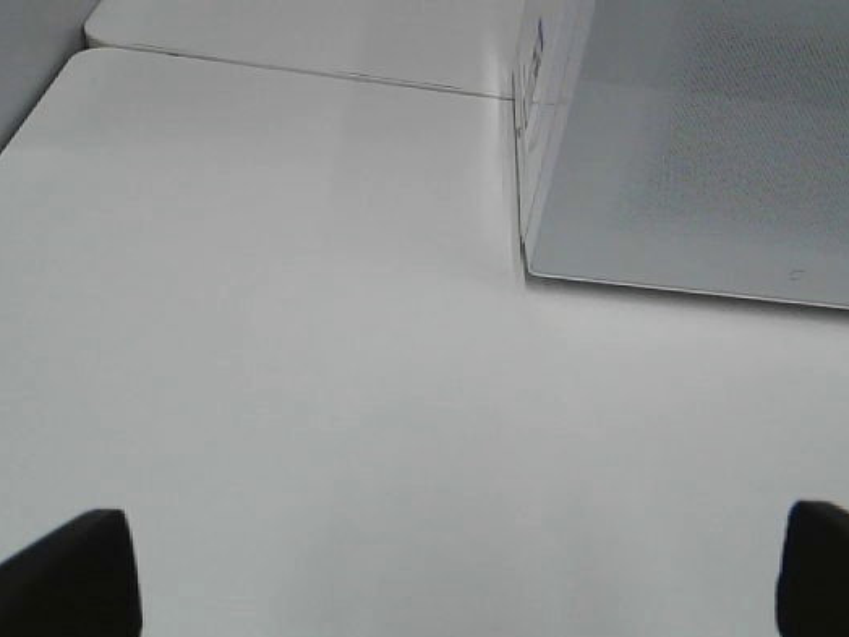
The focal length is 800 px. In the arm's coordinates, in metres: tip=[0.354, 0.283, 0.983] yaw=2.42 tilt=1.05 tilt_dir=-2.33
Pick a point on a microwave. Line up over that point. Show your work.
Microwave: at (760, 149)
Where the gripper would land: below the picture
Error right in the picture ~ 0.184 m
Error up in the picture ~ 0.322 m
Picture right, in the arm's axes = (cos(yaw), sin(yaw)) = (cos(2.42), sin(2.42)) = (-0.751, 0.661)
Picture up, in the arm's axes = (-sin(yaw), cos(yaw)) = (-0.661, -0.751)
Move = error right * picture right + error up * picture up = 0.184 * (-0.751, 0.661) + 0.322 * (-0.661, -0.751) = (-0.351, -0.120) m
Goal = tip + move = (0.354, 0.283) + (-0.351, -0.120) = (0.003, 0.163) m
Distance to move = sqrt((-0.351)**2 + (-0.120)**2) = 0.371 m
Lined up before the move (within 0.02 m)? 0.371 >= 0.02, so no
